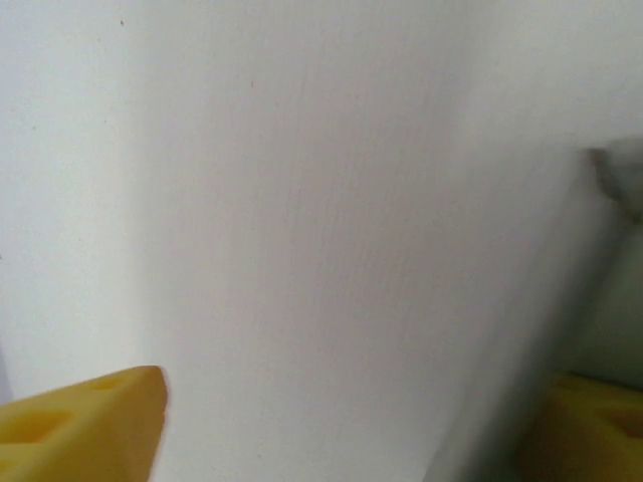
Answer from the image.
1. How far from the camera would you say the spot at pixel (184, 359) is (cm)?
18.2 cm
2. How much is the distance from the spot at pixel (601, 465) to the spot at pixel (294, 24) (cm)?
11.7 cm
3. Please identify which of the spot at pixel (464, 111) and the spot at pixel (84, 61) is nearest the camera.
The spot at pixel (464, 111)
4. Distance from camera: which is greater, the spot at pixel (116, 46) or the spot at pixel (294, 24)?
The spot at pixel (116, 46)
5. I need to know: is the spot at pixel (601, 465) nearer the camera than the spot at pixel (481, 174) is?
Yes
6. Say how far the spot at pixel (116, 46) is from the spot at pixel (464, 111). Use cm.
14.5 cm
